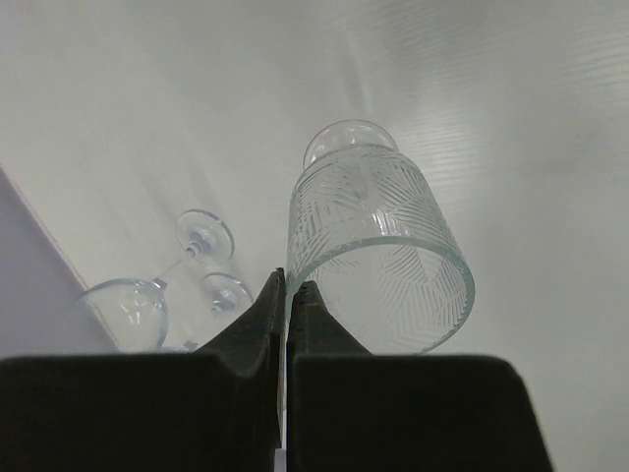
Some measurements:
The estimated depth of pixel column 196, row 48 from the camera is 31.0cm.
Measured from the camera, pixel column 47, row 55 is 35.6cm away.
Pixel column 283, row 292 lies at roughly 12.0cm from the camera.
